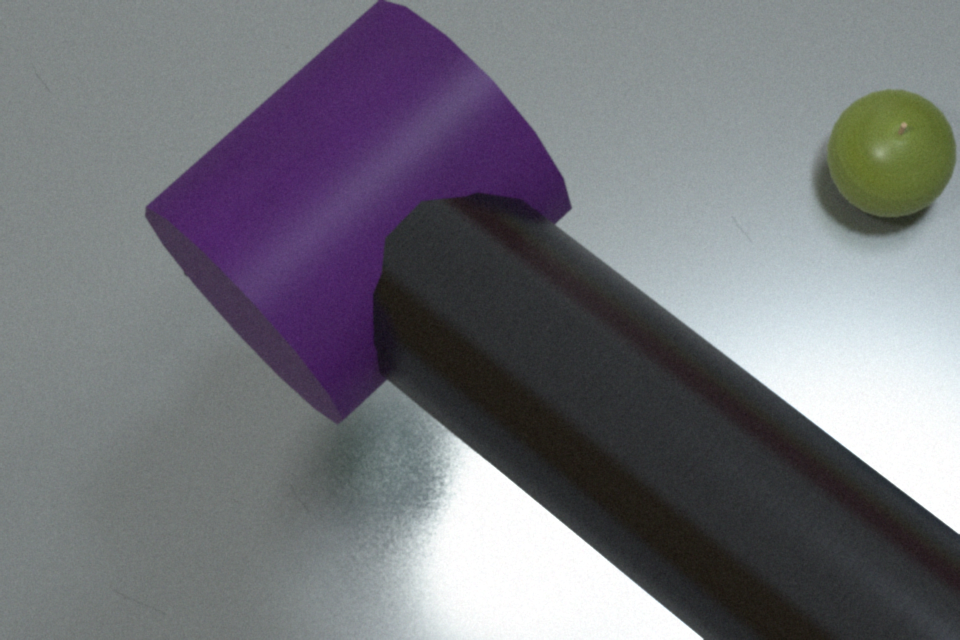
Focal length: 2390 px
1. I need to know: is the spot at x=322, y=70 nearer the camera than the spot at x=859, y=303 is? Reply YES or NO.
YES
2. I need to know: is the spot at x=719, y=93 nearer the camera than the spot at x=443, y=107 is? Reply YES or NO.
NO
3. I need to know: is the spot at x=524, y=381 nearer the camera than the spot at x=933, y=105 is? Reply YES or NO.
YES
4. What's the as-the-crow-flies distance from the spot at x=322, y=70 to the spot at x=443, y=107?
0.040 m
5. What's the camera's distance to the spot at x=66, y=622?
1.110 m
